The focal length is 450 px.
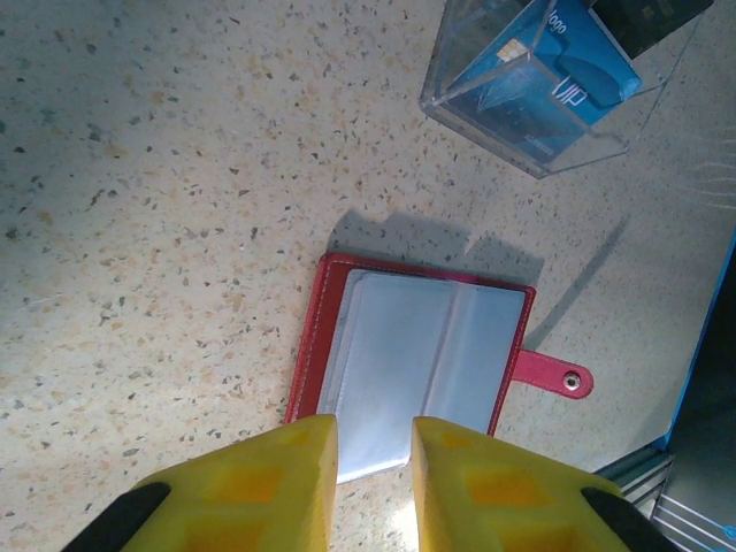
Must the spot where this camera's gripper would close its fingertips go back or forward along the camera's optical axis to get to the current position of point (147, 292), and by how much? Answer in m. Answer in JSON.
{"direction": "forward", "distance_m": 0.044}

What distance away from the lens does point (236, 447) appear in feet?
0.244

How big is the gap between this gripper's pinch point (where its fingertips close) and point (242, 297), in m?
0.083

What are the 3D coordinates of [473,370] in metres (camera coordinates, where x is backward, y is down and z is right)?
(-0.244, 0.052, 0.057)

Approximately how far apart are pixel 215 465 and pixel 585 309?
0.331 metres

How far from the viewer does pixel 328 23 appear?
0.152 meters

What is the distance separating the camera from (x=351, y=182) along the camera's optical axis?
17.4cm

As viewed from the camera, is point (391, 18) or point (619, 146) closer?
point (391, 18)

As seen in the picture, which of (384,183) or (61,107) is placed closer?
(61,107)

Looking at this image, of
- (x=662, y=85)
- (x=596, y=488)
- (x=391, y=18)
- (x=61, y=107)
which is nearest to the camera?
(x=596, y=488)

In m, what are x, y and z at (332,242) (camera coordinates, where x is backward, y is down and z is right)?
(-0.176, -0.013, -0.014)

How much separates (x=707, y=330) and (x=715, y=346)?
0.078ft

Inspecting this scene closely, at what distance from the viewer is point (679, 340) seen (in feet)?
1.721

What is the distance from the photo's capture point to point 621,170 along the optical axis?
32.1cm

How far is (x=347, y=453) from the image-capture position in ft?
0.641

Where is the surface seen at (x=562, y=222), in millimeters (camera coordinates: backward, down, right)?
(-286, -34, 125)

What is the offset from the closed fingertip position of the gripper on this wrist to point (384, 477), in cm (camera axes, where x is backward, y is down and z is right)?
(-14.0, 7.2, 0.7)

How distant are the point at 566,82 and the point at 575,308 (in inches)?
7.31

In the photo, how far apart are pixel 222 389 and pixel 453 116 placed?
142mm

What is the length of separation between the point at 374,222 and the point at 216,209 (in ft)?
0.219

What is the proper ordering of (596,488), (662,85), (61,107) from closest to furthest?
(596,488)
(61,107)
(662,85)

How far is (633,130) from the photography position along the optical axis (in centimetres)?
22.0

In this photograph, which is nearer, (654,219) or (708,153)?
(654,219)

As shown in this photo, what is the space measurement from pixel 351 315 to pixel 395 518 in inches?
5.48

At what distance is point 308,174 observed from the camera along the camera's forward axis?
162mm

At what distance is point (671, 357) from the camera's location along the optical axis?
52.1 centimetres

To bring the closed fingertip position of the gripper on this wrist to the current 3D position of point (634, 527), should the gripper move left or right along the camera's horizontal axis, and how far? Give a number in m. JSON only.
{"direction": "right", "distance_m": 0.031}
